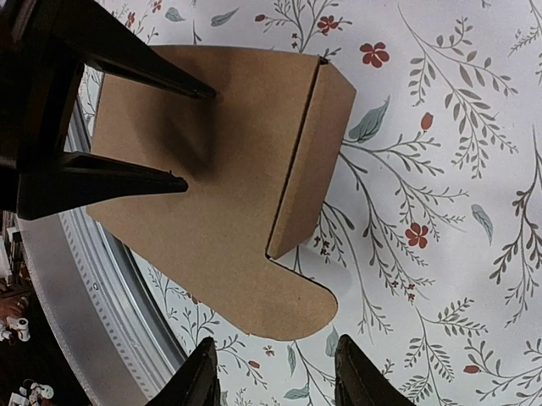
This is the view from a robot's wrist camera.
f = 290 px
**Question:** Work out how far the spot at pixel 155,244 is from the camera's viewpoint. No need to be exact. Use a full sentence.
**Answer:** The estimated depth of the spot at pixel 155,244 from the camera is 17 centimeters.

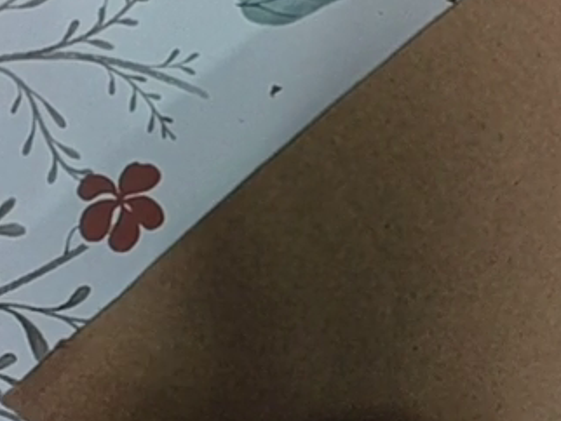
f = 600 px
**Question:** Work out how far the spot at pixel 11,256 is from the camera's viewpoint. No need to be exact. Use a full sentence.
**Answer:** The estimated depth of the spot at pixel 11,256 from the camera is 11 centimeters.

